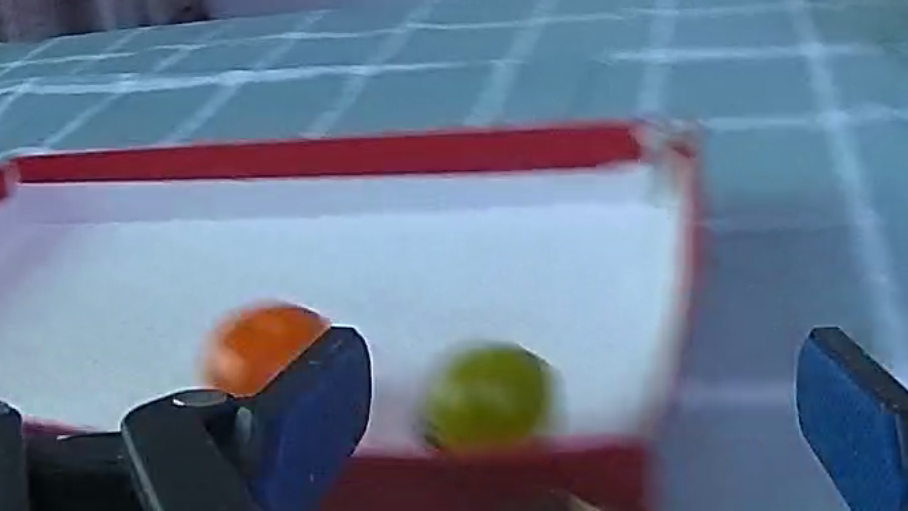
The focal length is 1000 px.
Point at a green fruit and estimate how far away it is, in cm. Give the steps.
Position in the image: (489, 396)
Endpoints: (425, 402), (551, 390)
Apparent size = sqrt((551 - 425)^2 + (402 - 390)^2) = 127 px
True size ≈ 3.3 cm
Distance = focal length * true size / apparent size = 1000 * 3.3 / 127 = 26.0 cm
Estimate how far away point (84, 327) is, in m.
0.337
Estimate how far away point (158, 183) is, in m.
0.419
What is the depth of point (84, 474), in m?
0.080
